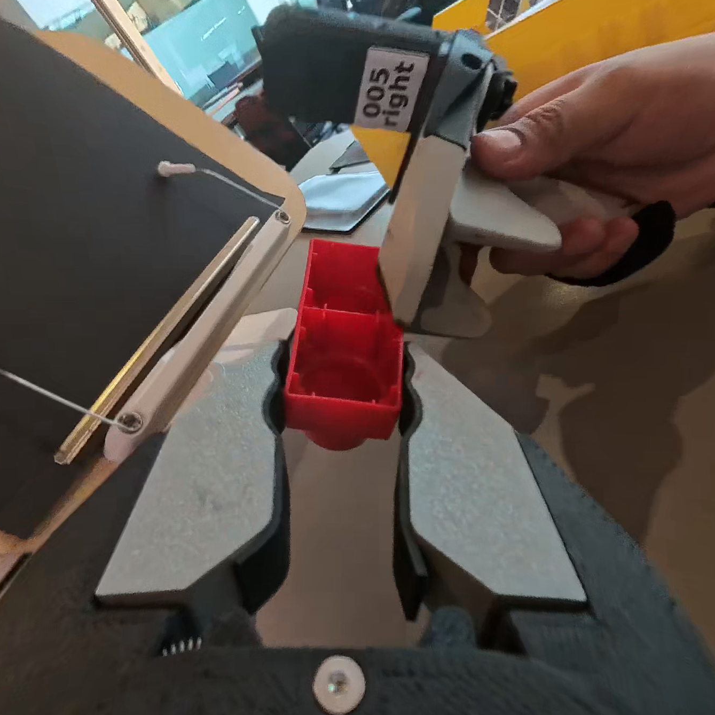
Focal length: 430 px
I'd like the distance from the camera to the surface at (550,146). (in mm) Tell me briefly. The distance between the lens and the surface at (550,146) is 168 millimetres.
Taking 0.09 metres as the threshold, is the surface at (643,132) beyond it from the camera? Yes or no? yes
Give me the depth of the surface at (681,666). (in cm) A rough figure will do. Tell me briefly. Seen from the camera, the surface at (681,666) lies at a depth of 5 centimetres.
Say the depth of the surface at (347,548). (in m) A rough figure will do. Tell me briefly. The distance from the camera to the surface at (347,548) is 0.21 metres.
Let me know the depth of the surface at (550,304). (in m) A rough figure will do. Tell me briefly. The depth of the surface at (550,304) is 0.26 metres.
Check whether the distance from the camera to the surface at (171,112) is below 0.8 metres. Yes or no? yes
